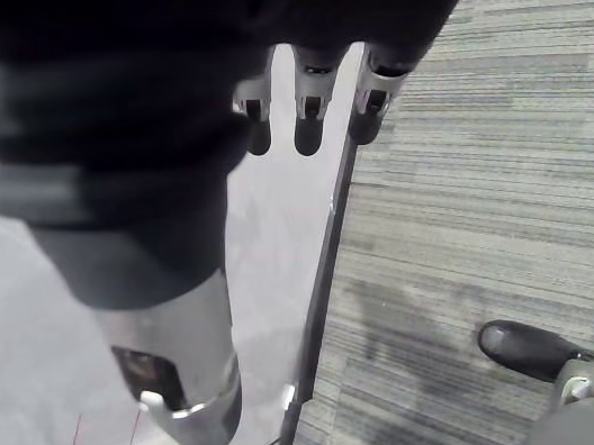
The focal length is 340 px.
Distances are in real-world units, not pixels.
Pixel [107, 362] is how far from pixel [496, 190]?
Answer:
That's roughly 24.0 inches.
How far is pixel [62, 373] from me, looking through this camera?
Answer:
Approximately 8.9 inches.
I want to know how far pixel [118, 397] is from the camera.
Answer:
Depth: 10.5 inches.
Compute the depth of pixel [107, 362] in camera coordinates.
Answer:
The depth is 10.1 inches.
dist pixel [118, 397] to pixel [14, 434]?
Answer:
My estimate is 3.0 inches.
